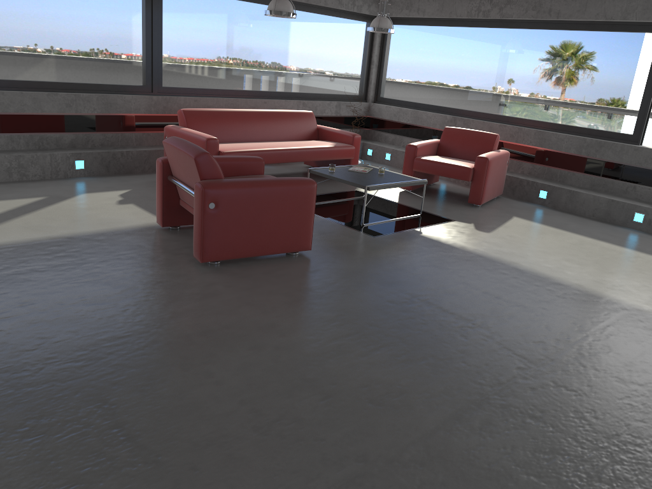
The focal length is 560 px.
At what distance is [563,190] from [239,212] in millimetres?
5053

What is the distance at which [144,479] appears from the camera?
224 centimetres

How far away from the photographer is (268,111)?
316 inches

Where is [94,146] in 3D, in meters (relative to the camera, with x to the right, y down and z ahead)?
(-2.98, -1.26, 7.26)

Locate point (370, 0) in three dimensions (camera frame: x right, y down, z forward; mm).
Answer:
(774, -4209, 9734)

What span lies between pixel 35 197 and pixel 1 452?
4207 millimetres

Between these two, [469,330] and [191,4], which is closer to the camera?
[469,330]

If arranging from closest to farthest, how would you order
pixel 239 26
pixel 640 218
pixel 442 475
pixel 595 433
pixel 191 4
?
pixel 442 475 → pixel 595 433 → pixel 640 218 → pixel 191 4 → pixel 239 26

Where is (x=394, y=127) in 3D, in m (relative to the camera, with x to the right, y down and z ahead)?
(1.22, -2.10, 10.09)

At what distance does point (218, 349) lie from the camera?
3.25m

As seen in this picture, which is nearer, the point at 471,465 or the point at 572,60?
the point at 471,465

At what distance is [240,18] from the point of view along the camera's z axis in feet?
27.3

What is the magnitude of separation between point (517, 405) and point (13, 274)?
342 centimetres

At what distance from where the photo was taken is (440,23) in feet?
30.3

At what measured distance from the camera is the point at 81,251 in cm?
454

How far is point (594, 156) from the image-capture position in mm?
7644

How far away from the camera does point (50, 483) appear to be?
7.11 ft

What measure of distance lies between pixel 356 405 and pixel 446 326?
3.98 feet

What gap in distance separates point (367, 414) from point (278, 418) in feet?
1.44

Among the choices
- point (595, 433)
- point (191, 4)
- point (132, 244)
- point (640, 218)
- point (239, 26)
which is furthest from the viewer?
point (239, 26)

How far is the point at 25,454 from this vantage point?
231 cm

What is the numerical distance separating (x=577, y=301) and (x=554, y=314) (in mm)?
431

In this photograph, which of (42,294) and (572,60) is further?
(572,60)
